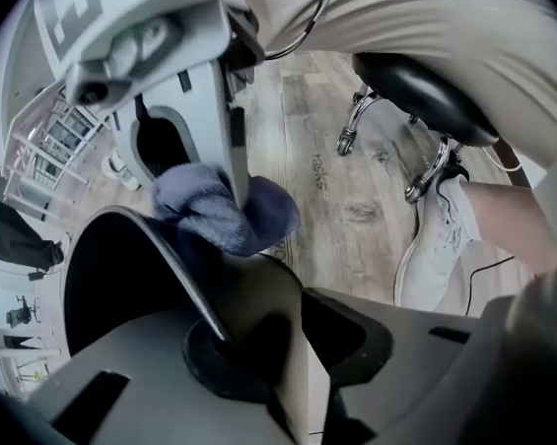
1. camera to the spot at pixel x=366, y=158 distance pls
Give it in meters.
It's roughly 0.315 meters from the lens.
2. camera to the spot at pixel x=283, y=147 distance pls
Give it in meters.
It's roughly 0.366 meters from the lens.
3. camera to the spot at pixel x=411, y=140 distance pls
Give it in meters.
It's roughly 0.310 meters from the lens.
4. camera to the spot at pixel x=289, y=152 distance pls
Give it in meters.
It's roughly 0.358 meters from the lens.
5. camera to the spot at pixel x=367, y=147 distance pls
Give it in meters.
It's roughly 0.326 meters from the lens.
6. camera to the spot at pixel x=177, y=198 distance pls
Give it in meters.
It's roughly 0.065 meters from the lens.
